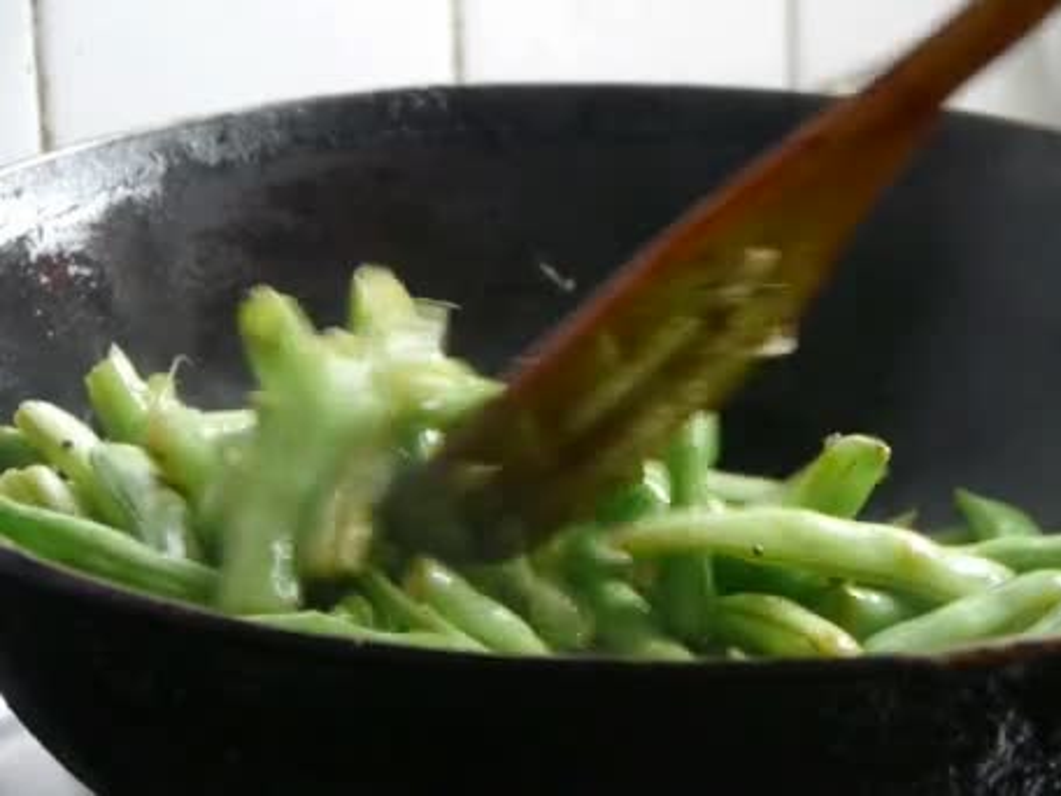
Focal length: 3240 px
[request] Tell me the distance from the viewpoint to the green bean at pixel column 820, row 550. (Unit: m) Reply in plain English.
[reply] Along the camera's viewing axis, the green bean at pixel column 820, row 550 is 0.577m out.
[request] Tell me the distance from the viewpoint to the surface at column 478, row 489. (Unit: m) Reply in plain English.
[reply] Along the camera's viewing axis, the surface at column 478, row 489 is 0.547m out.
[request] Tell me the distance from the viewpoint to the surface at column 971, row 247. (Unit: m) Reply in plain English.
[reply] Along the camera's viewing axis, the surface at column 971, row 247 is 0.680m out.
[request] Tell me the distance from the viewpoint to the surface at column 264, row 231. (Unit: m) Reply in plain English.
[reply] Along the camera's viewing axis, the surface at column 264, row 231 is 0.656m out.
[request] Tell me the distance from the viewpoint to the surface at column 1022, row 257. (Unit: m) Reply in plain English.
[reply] Along the camera's viewing axis, the surface at column 1022, row 257 is 0.671m out.
